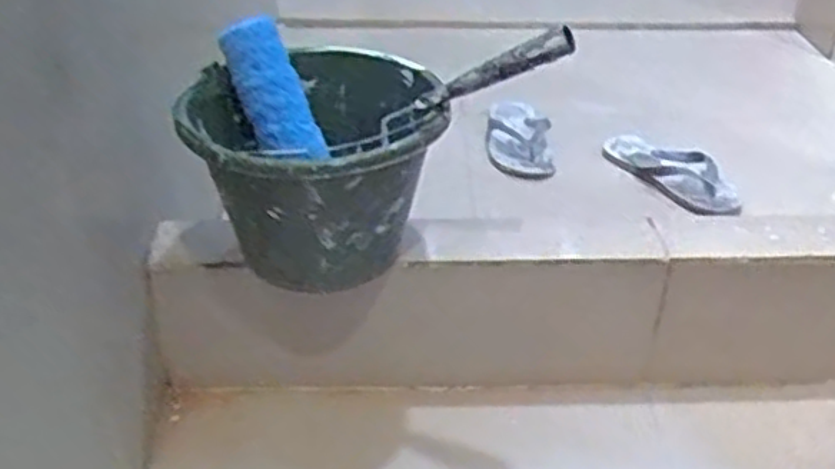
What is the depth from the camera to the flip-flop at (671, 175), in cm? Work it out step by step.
Edge pixels: (616, 136), (739, 213)
Physical span parallel to the image plane ~ 21.9 cm
Apparent span = sqrt((739 - 616)**2 + (213 - 136)**2) = 145 px
Focal length ~ 890 px
Depth = focal length * physical span / apparent span = 890 * 21.9 / 145 = 134.4 cm
